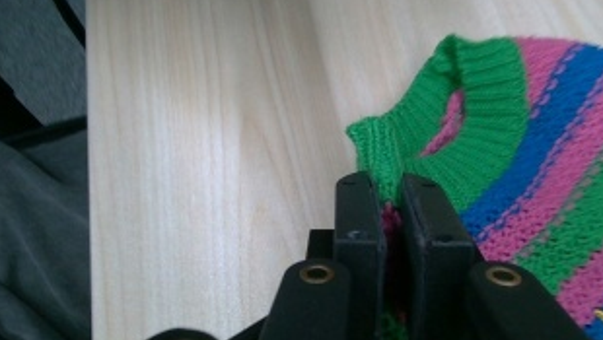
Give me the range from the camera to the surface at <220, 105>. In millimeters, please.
186 millimeters

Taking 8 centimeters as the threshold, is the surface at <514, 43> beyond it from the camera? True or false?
true

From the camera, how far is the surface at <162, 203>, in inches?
6.9 inches

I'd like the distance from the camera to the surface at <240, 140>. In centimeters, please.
17.9 centimeters

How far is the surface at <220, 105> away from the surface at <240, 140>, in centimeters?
1.9 centimeters

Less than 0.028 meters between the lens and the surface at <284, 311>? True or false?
false

